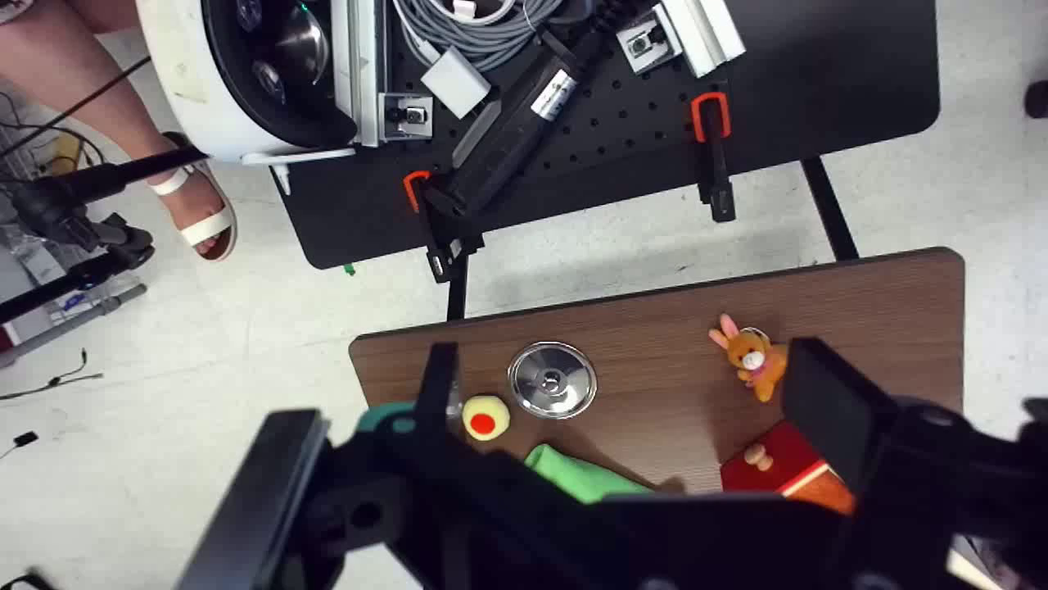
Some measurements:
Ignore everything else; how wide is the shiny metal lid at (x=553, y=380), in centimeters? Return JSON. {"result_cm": 9.7}
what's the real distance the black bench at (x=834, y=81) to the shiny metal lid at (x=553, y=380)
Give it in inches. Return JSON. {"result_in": 15.4}
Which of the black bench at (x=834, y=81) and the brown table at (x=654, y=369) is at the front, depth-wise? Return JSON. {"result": "black bench"}
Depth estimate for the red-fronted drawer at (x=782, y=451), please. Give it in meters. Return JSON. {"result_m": 0.592}
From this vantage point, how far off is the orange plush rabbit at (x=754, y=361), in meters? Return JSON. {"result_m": 0.586}
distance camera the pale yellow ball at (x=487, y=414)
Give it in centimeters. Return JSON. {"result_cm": 66.5}
